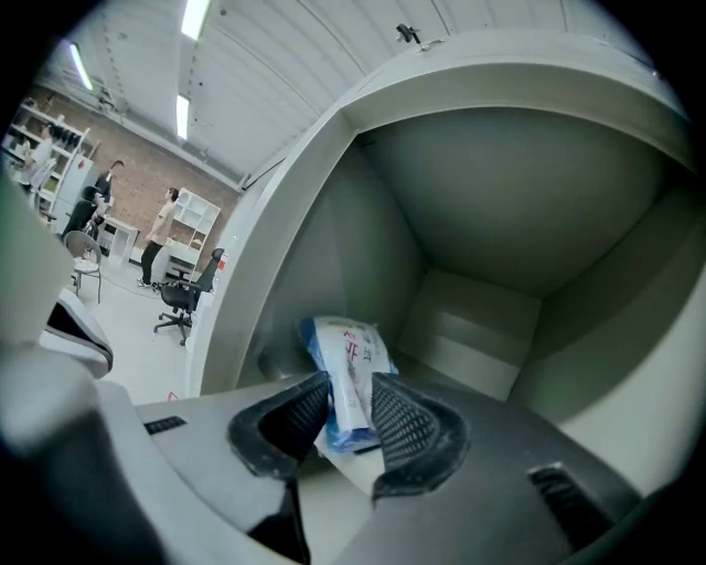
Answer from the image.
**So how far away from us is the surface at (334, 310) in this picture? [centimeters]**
About 19.7 cm.

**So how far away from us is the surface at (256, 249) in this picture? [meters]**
About 0.089 m.

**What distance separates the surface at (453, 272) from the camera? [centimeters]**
About 36.5 cm.

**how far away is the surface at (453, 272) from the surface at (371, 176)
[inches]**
About 12.1 in.

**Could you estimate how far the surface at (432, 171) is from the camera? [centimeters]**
About 13.4 cm.

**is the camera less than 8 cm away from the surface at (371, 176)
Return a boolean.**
False

